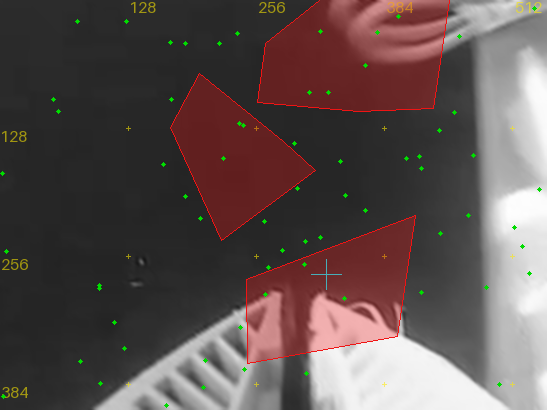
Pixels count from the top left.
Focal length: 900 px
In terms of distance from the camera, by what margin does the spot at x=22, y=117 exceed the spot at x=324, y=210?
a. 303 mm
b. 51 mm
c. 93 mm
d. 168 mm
b
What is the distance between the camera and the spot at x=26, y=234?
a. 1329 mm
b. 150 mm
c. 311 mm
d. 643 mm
c
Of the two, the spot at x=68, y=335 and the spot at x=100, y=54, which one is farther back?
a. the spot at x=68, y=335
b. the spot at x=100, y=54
b
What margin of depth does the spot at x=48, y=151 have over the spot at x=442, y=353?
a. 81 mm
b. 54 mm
a
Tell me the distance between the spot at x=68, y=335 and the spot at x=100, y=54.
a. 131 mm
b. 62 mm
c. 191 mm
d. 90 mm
a
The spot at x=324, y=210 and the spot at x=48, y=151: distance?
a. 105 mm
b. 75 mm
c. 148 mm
a
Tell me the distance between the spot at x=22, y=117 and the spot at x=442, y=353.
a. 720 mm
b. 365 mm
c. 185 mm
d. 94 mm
c
